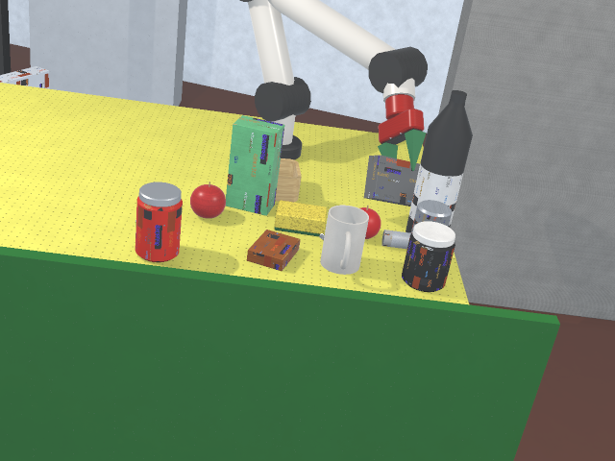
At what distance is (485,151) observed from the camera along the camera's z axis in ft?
9.02

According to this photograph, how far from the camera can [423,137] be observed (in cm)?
168.8

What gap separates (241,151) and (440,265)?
46.2 cm

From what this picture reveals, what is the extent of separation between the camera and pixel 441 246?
1.41 m

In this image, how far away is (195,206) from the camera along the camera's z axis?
1.57 metres

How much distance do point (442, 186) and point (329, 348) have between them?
619mm

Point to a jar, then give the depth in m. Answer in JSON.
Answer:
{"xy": [429, 256], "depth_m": 1.420}

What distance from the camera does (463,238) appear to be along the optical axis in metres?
2.91

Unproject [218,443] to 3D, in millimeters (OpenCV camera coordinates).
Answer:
(-126, 303, 1130)

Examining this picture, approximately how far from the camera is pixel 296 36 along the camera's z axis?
4.60 m

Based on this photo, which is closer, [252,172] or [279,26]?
[252,172]

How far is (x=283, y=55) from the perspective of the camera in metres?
1.84

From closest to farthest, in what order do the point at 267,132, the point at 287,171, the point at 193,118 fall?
the point at 267,132
the point at 287,171
the point at 193,118

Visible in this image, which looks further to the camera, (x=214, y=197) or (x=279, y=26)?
(x=279, y=26)

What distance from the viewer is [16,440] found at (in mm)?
1135

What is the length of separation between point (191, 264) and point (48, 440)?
16.40 inches

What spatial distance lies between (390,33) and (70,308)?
3.72 meters

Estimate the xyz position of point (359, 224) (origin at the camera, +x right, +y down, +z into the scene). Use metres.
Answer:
(0.094, -0.011, 1.433)
